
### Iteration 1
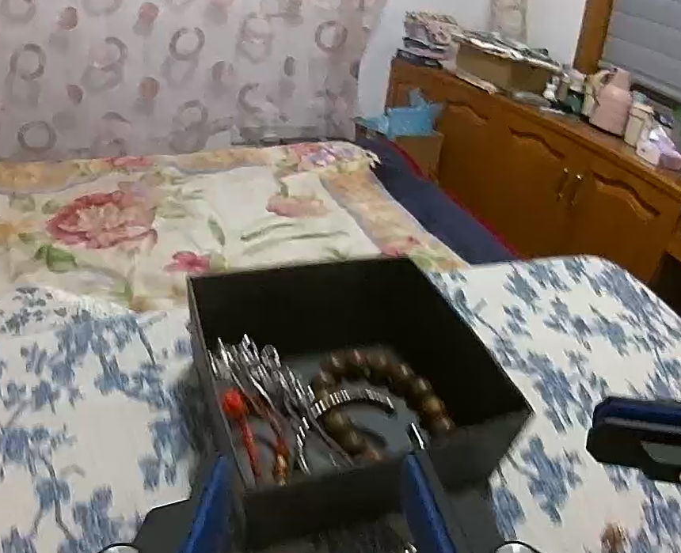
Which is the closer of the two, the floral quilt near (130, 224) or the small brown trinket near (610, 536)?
the small brown trinket
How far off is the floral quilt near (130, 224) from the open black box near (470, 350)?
918 mm

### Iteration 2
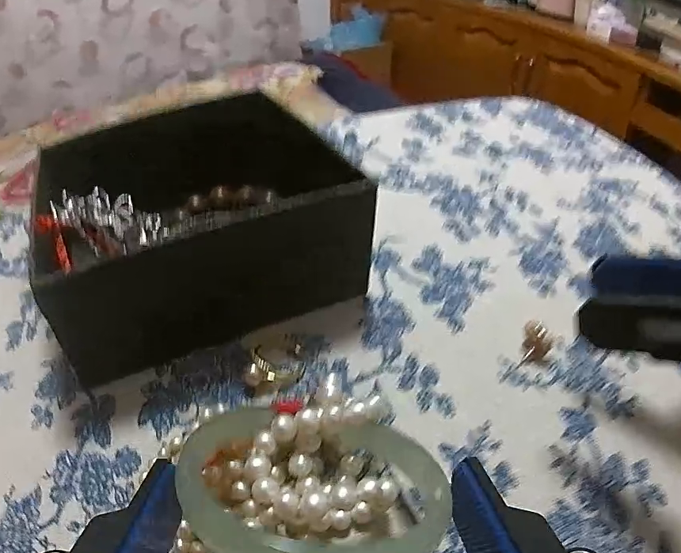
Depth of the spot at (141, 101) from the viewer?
1242 mm
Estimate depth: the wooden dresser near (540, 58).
1313 mm
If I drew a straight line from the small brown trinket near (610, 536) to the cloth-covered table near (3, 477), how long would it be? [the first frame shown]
315 mm
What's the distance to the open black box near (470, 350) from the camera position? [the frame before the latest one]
236 mm

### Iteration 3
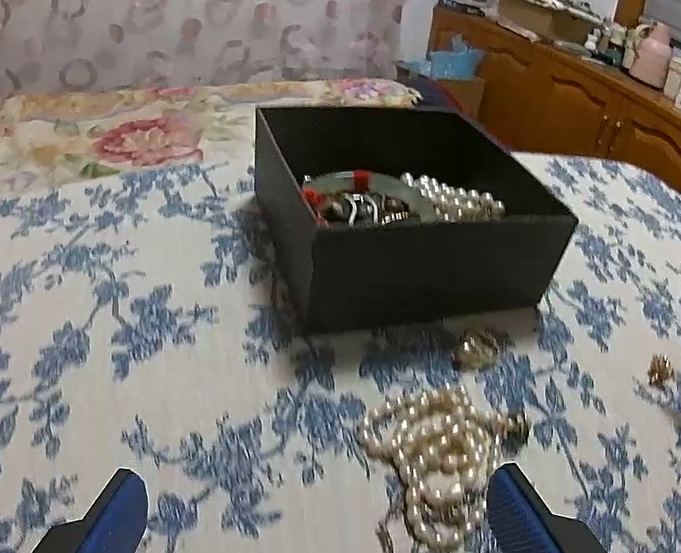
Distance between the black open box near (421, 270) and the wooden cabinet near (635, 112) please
1495 mm
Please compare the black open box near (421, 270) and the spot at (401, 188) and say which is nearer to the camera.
the black open box near (421, 270)

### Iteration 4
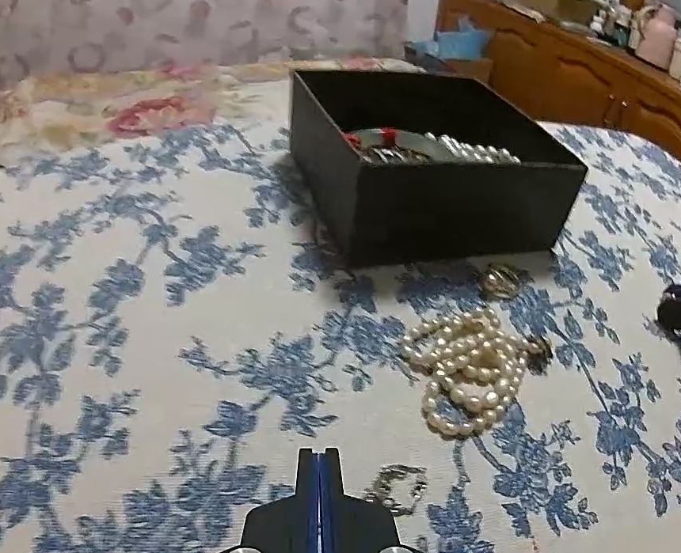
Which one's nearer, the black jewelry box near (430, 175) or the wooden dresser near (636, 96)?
the black jewelry box
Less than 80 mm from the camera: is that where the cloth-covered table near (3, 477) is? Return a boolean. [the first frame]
false
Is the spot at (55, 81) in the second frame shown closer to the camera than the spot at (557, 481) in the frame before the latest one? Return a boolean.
false

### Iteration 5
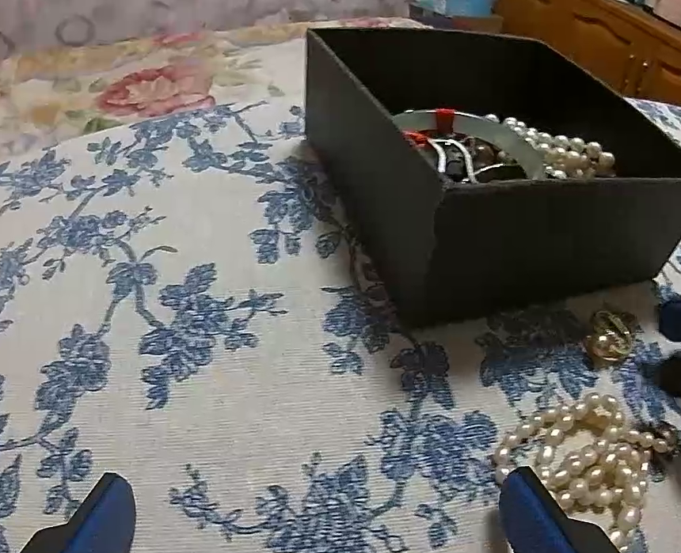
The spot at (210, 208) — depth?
193 mm
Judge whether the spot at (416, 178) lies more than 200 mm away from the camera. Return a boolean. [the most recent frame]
false
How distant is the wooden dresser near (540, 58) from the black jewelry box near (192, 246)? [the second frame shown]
1498 mm
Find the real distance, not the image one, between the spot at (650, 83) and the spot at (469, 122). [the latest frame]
1439 mm
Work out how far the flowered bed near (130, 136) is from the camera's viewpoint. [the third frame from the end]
1041 mm
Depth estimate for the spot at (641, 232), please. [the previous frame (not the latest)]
305 mm
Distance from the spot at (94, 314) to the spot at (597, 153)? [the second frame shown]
389 mm
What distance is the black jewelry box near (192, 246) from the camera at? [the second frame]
157 mm
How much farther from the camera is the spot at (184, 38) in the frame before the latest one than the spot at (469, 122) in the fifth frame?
1624 mm
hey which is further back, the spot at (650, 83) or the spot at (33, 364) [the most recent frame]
the spot at (650, 83)
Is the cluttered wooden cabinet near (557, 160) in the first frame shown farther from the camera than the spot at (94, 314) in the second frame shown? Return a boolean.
true
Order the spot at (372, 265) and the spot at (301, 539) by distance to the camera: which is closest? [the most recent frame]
the spot at (301, 539)
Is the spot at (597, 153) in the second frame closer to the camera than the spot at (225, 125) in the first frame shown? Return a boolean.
true
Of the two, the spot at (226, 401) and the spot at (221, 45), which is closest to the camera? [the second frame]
the spot at (226, 401)
